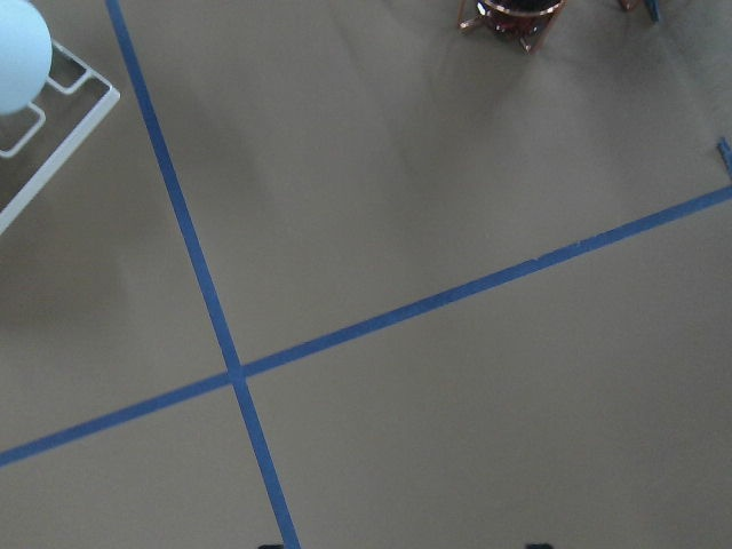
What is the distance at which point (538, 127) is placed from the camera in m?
0.41

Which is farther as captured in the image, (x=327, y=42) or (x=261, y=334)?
(x=327, y=42)

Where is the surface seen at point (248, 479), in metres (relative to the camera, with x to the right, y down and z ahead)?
(-0.084, 0.144, 0.378)

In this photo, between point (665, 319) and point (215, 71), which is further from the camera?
point (215, 71)

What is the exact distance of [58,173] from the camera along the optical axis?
40.7cm

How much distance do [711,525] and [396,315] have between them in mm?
265

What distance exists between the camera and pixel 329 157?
0.41 meters

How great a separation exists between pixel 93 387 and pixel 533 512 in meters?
0.33

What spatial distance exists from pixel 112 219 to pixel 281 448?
214 millimetres

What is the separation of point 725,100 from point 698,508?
0.30m

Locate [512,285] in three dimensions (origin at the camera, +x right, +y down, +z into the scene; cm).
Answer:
(10.8, 0.6, 39.3)

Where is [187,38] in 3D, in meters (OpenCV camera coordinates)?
(-0.142, -0.190, 0.421)

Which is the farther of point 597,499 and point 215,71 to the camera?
point 215,71

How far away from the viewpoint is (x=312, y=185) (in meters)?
0.40

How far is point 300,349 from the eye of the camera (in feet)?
1.28

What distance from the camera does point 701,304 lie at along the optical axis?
0.39 meters

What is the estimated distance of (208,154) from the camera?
408 millimetres

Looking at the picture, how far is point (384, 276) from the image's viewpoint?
1.295ft

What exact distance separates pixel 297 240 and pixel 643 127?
0.28 metres

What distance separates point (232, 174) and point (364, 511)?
0.27 meters

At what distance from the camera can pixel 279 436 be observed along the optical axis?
382mm
